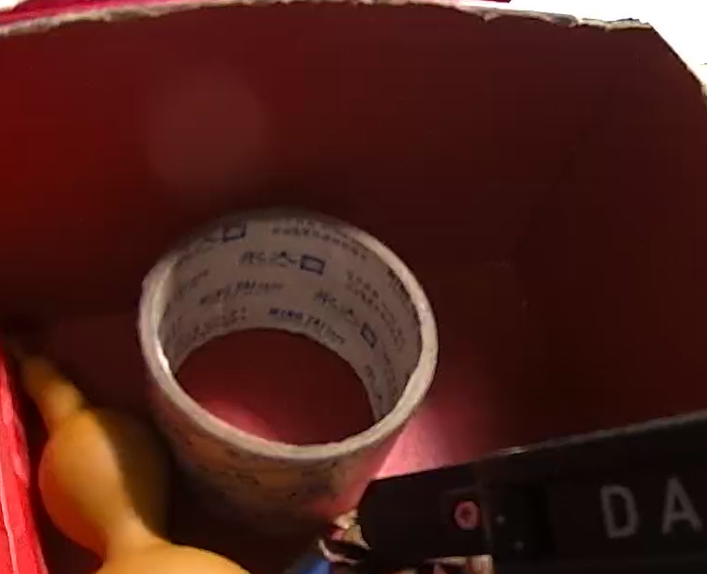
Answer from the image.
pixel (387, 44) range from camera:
0.19 m.
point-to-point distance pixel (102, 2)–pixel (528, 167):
0.16 m.
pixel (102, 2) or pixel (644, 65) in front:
Pixel (102, 2).
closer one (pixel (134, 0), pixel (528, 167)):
Pixel (134, 0).
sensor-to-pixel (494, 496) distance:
0.09 m.
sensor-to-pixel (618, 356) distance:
0.24 m.
